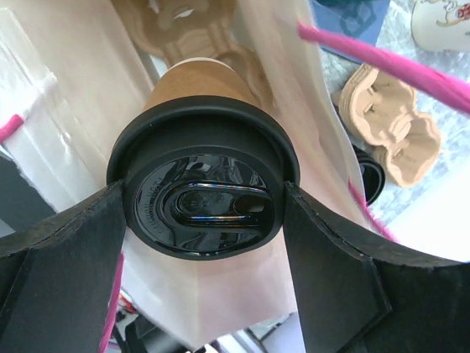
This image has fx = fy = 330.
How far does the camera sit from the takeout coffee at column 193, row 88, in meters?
Approx. 0.152 meters
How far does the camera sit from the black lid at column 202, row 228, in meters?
Approx. 0.148 meters
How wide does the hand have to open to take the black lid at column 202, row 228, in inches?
Approx. 3.3 inches
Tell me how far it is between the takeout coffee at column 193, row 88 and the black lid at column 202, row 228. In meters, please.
Approx. 0.063 meters
